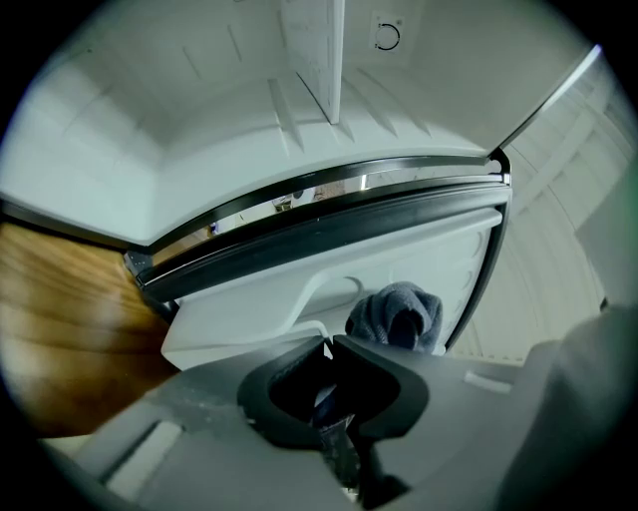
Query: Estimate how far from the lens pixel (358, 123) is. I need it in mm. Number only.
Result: 101
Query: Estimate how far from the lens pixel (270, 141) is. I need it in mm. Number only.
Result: 100
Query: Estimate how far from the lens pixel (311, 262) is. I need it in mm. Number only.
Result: 110
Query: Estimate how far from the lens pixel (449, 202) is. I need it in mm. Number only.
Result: 103
